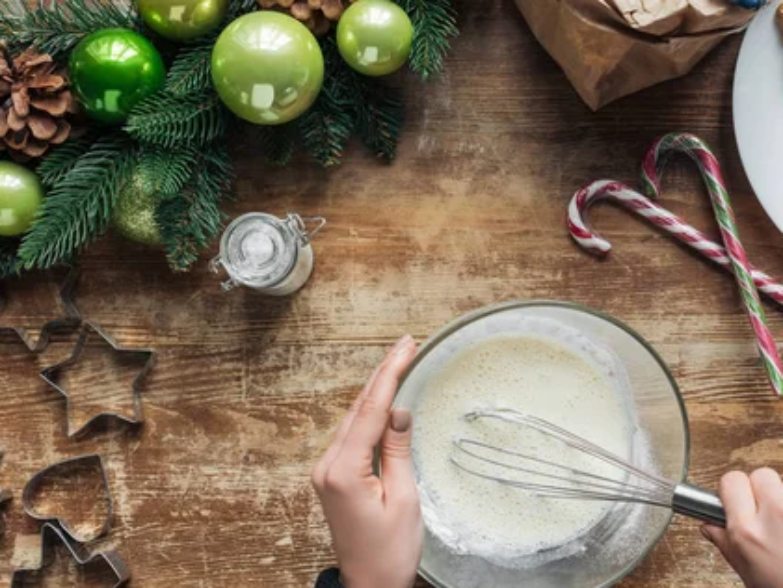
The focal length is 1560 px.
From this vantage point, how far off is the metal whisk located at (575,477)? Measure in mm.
1001 mm
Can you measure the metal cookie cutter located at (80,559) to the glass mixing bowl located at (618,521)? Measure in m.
0.366 m
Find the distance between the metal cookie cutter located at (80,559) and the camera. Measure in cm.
106.0 cm
